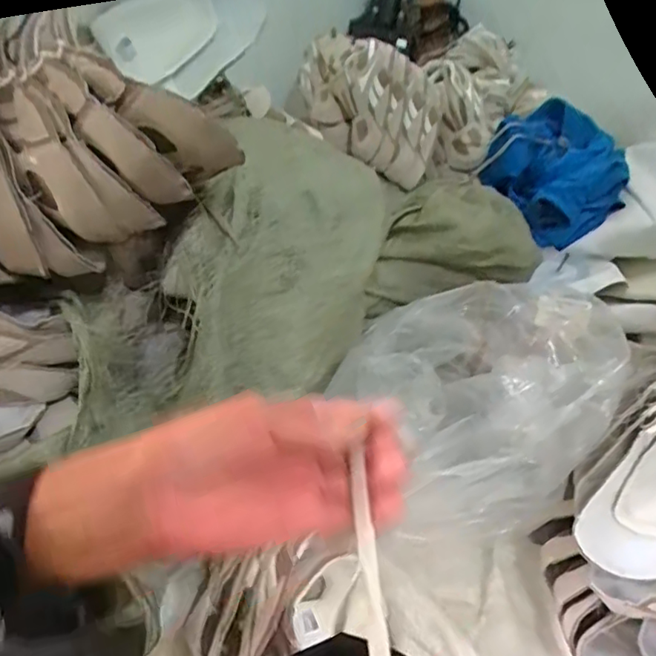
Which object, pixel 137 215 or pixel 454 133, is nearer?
pixel 137 215

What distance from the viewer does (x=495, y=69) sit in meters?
1.44

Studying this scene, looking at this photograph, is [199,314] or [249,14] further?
[249,14]

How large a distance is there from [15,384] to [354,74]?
2.967 feet

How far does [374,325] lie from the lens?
0.93 metres

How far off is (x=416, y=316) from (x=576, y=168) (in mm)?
652

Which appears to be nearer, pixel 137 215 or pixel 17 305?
pixel 137 215

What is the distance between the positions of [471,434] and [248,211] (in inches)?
14.40

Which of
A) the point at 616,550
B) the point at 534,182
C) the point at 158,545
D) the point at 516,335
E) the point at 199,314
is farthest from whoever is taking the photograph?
the point at 534,182

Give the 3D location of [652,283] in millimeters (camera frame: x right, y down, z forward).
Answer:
(640, -89, 1128)

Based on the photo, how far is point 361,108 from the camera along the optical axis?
117.0cm

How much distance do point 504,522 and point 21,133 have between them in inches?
25.08

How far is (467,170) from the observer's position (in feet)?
4.17

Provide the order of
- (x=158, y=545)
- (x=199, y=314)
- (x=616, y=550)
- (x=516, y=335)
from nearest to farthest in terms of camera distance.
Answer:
(x=158, y=545) → (x=199, y=314) → (x=616, y=550) → (x=516, y=335)

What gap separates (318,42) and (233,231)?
0.79 m

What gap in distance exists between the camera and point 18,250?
486 mm

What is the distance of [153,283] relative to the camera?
58.3cm

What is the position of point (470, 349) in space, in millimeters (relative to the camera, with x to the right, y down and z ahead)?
(218, 32, 871)

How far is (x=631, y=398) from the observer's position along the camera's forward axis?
69.7 centimetres

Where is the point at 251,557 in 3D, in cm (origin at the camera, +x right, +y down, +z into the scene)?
(-8.3, 24.9, 62.1)

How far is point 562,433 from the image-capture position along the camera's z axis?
0.67 m

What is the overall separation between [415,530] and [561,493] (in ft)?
0.62

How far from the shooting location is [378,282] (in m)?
1.03
